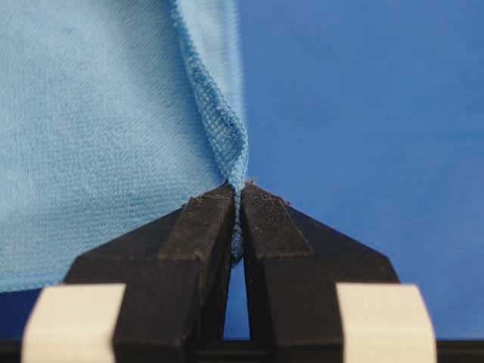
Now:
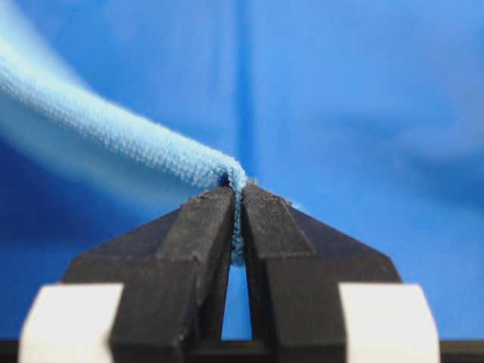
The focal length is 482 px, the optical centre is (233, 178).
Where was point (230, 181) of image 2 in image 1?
moved
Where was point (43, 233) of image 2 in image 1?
out of view
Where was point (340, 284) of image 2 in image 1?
on the gripper
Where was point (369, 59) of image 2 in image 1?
out of view
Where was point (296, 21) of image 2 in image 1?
out of view
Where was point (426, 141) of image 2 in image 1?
out of view
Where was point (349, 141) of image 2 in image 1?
out of view
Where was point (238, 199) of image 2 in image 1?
moved
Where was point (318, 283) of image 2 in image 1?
on the gripper
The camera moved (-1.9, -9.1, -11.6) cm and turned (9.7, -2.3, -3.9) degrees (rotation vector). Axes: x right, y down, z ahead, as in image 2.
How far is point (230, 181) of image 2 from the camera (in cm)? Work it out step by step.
In image 1: it moved, so can't triangulate
Depth ≈ 15.2 cm
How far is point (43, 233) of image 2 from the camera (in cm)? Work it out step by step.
In image 1: out of view, so can't triangulate
Depth ≈ 32.7 cm
